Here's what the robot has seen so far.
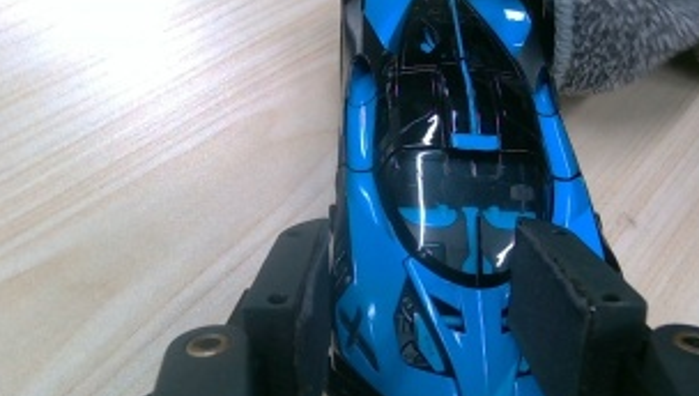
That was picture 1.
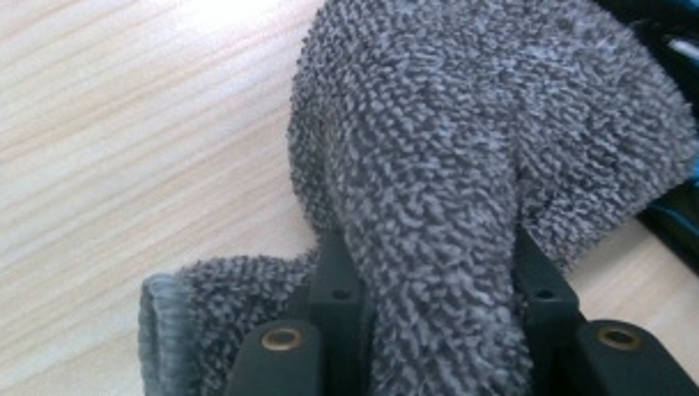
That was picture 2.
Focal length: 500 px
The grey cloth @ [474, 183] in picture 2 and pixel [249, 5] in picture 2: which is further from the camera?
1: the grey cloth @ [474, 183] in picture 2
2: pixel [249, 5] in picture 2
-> 2
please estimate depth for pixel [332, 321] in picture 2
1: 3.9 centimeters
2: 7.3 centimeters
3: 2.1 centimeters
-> 2
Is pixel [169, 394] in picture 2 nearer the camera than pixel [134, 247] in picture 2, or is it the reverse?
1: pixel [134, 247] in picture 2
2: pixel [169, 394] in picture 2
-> 2
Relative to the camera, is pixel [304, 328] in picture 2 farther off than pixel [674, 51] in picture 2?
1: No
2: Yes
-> 1
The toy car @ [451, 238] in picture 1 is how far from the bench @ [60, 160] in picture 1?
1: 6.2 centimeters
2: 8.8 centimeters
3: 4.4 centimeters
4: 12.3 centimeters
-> 4
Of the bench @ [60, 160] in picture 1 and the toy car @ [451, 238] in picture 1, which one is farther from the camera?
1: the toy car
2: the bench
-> 2
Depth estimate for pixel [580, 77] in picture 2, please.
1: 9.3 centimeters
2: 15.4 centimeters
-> 1
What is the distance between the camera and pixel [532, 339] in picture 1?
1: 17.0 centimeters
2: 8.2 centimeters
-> 2
